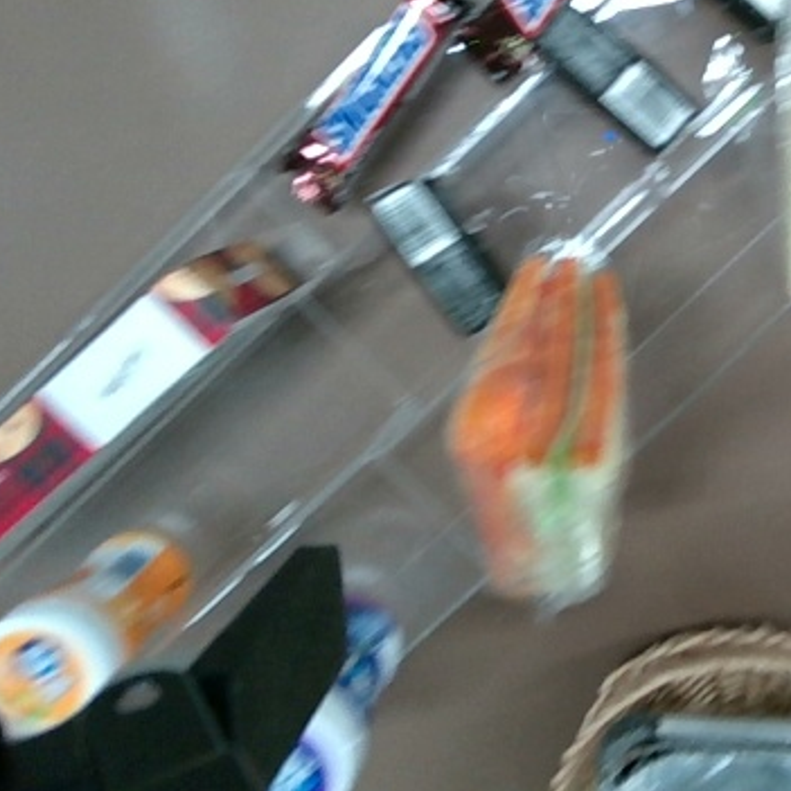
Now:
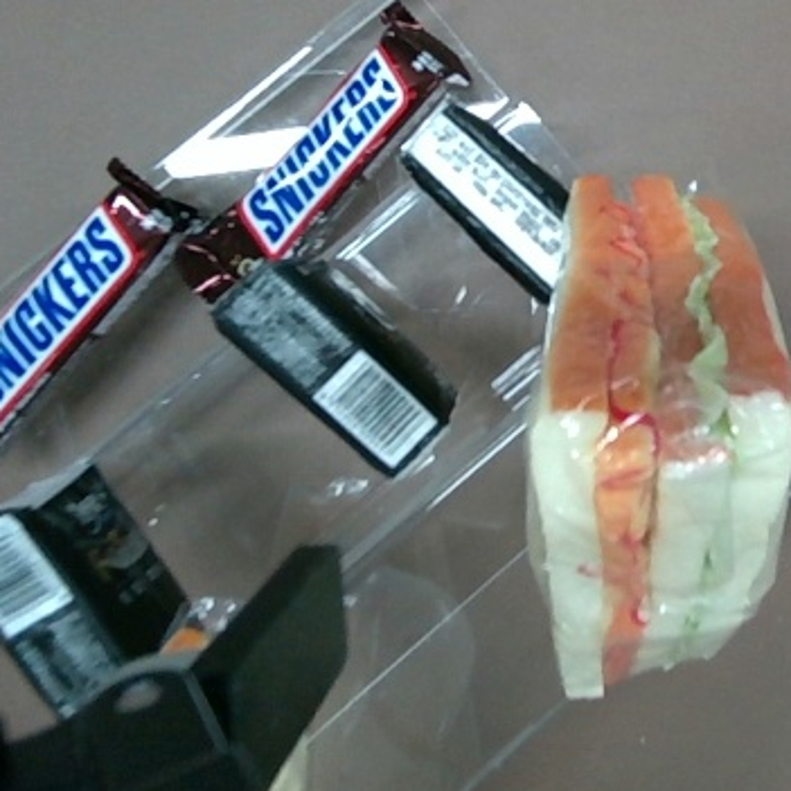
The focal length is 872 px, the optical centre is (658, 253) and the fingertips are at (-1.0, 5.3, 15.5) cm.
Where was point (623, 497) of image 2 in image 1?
out of view
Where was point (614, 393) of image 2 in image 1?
out of view
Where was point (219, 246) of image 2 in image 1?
[491, 28]
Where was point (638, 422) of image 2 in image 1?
out of view
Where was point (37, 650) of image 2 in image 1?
[436, 273]
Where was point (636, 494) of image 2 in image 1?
out of view
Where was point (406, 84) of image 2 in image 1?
out of view
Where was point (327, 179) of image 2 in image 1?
out of view
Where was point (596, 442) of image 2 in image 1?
out of view
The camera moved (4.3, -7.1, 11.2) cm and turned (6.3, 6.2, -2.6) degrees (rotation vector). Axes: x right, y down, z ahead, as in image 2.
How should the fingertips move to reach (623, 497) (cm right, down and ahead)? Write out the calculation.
Same point in image 1: out of view, so can't triangulate
Depth ≈ 17.0 cm
Right of the camera = (x - centre x) × depth / focal length = (623 - 658) × 17.0 / 872 = -0.7 cm
Down from the camera = (y - centre y) × depth / focal length = (497 - 253) × 17.0 / 872 = 4.8 cm
From the fingertips = (right, down, depth) - fingertips = (-0.7, 4.8, 17.0) - (-1.0, 5.3, 15.5) = (0.3, -0.5, 1.5) cm
Between the fingers? no
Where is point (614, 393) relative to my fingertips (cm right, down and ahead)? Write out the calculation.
Same point in image 1: out of view, so can't triangulate
Depth ≈ 16.4 cm
Right of the camera = (x - centre x) × depth / focal length = (614 - 658) × 16.4 / 872 = -0.8 cm
Down from the camera = (y - centre y) × depth / focal length = (393 - 253) × 16.4 / 872 = 2.6 cm
From the fingertips = (right, down, depth) - fingertips = (-0.8, 2.6, 16.4) - (-1.0, 5.3, 15.5) = (0.2, -2.7, 0.9) cm
Between the fingers? no
